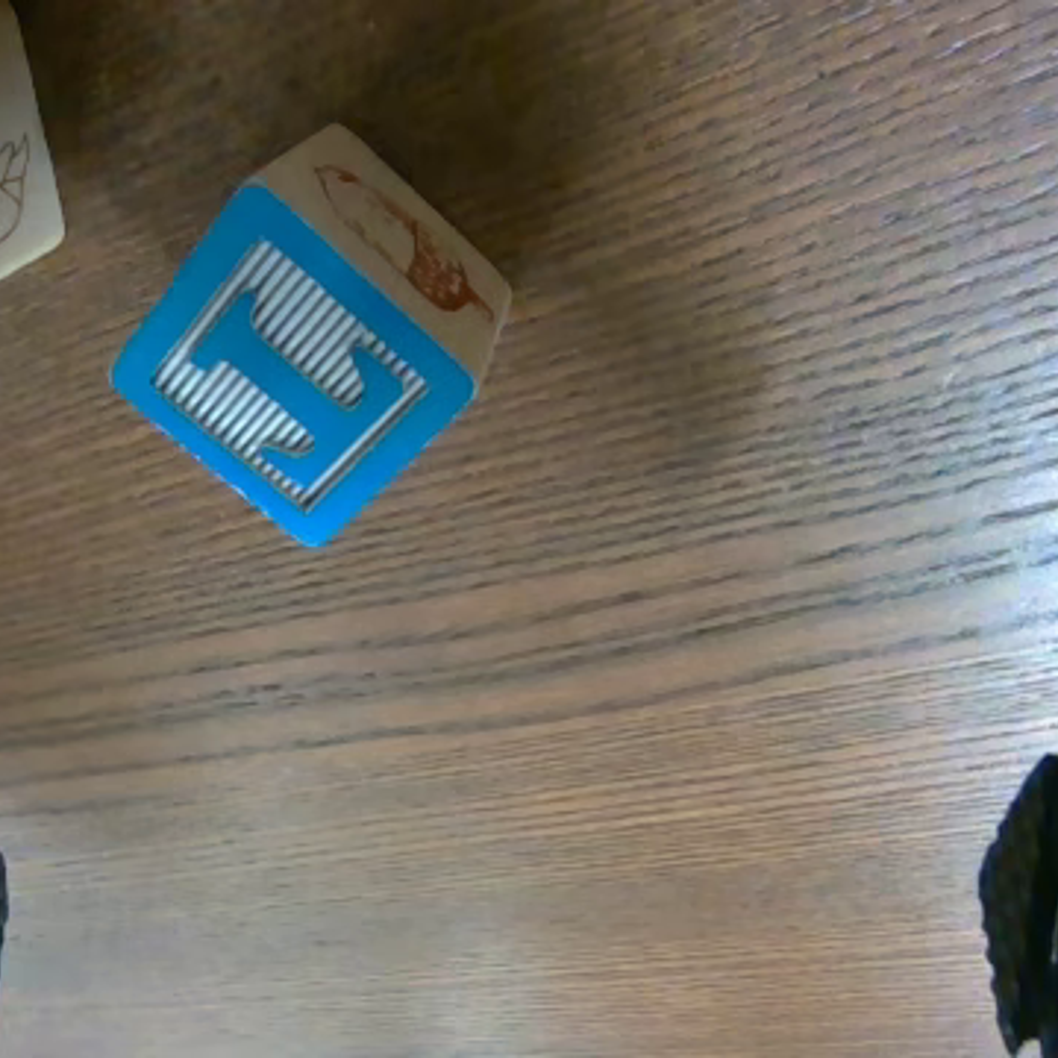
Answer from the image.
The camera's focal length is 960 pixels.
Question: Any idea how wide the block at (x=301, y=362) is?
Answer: 1.2 inches

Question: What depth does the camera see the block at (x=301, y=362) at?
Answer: 3.8 inches

